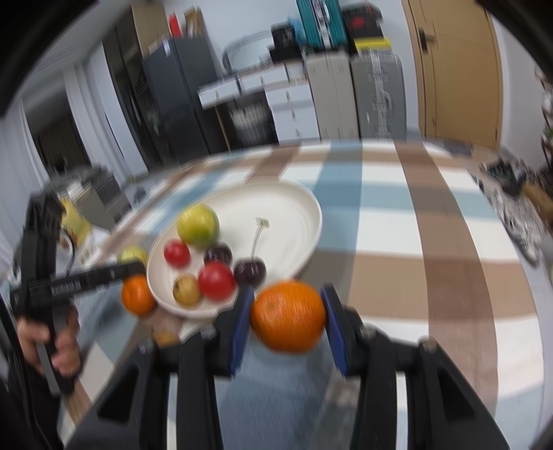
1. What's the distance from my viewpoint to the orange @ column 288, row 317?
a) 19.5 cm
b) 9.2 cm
b)
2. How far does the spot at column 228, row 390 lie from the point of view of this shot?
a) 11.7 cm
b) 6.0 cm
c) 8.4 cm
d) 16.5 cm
a)
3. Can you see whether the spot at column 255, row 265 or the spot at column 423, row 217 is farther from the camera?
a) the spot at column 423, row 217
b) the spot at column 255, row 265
a)
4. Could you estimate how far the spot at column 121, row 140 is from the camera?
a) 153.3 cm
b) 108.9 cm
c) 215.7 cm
c)
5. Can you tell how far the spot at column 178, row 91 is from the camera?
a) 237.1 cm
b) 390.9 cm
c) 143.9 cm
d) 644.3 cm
c)
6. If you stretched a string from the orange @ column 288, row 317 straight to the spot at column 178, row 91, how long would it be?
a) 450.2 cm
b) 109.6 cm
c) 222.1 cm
c)
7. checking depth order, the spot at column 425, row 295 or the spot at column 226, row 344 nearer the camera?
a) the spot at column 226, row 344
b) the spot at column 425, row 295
a)
